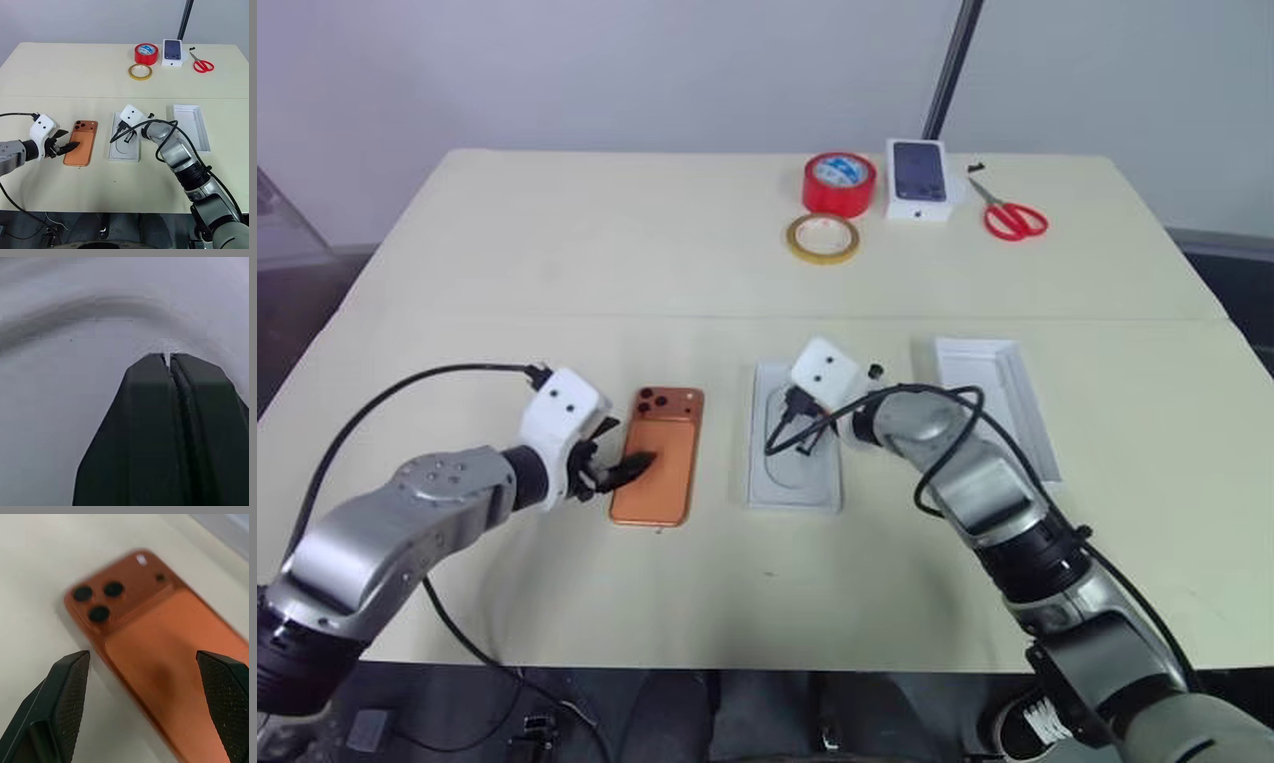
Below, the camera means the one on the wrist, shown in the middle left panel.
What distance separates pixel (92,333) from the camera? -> ~4.2 inches.
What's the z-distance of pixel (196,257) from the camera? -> ~4.9 inches.
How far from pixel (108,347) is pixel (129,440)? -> ~1.7 inches.
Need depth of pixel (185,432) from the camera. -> ~2.8 inches.
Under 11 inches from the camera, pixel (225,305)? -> Yes.
